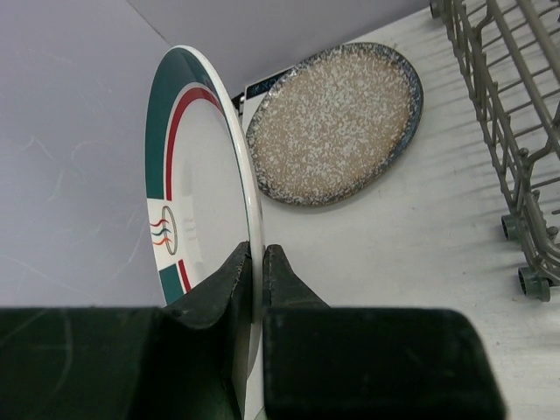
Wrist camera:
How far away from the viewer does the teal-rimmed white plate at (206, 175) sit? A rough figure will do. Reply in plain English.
The camera is 0.21 m from the teal-rimmed white plate at (206, 175).
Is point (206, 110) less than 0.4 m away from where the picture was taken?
yes
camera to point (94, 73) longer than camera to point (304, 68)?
no
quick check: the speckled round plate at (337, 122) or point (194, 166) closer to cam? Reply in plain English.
Point (194, 166) sits closer.
